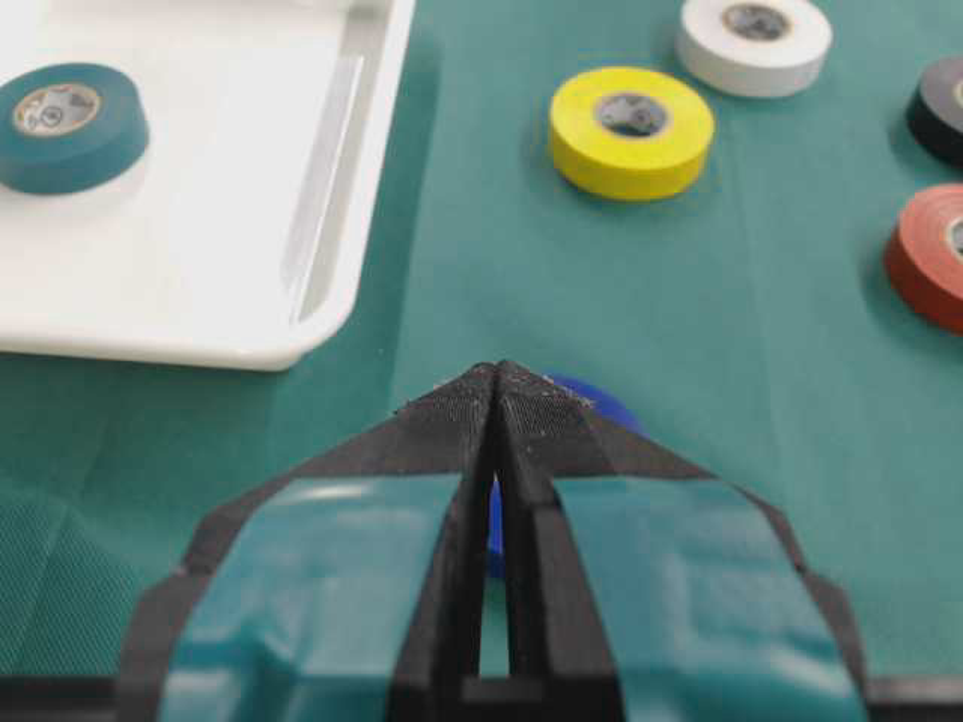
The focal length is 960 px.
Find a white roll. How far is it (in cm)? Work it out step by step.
Pixel: (760, 48)
Opposite edges: (677, 48), (828, 48)
Size in the image = 828 - 677 = 151 px
True size ≈ 7.7 cm
Distance = focal length * true size / size in the image = 960 * 7.7 / 151 = 49.0 cm
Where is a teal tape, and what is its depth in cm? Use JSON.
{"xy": [71, 119], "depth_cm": 42.7}
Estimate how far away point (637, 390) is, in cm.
36.9
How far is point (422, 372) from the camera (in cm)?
37.0
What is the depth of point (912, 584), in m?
0.320
